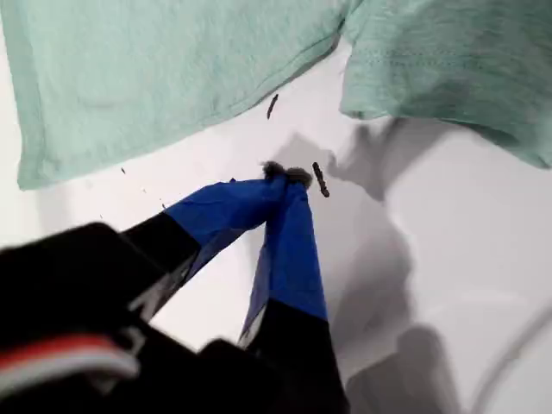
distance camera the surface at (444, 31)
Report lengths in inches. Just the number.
5.6

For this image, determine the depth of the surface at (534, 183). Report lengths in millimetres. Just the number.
144

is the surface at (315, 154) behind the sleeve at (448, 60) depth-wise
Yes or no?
yes

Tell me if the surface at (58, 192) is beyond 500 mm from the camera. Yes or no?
no

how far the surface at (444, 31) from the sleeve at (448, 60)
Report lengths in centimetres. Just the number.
1.0

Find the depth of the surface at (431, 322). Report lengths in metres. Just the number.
0.169

